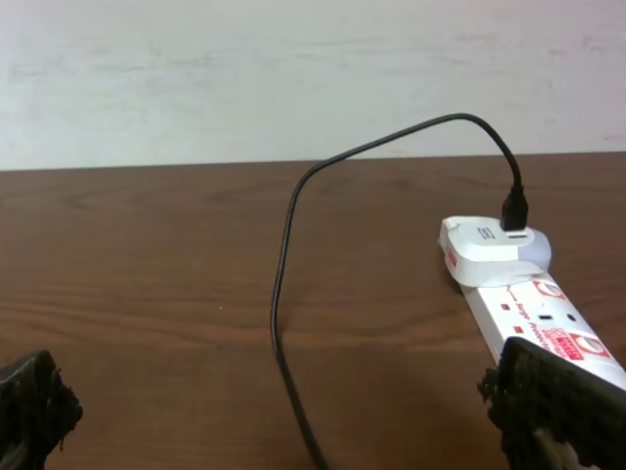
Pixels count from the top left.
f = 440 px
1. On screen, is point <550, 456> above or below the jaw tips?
Below.
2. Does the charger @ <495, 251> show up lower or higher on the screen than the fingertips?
Higher.
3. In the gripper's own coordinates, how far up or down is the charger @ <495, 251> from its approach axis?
7.8 cm down.
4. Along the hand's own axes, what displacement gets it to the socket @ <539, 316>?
17.8 cm right / 10.0 cm down / 16.3 cm forward.
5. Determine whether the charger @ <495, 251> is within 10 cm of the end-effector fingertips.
No.
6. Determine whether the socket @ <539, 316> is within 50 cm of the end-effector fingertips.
Yes.
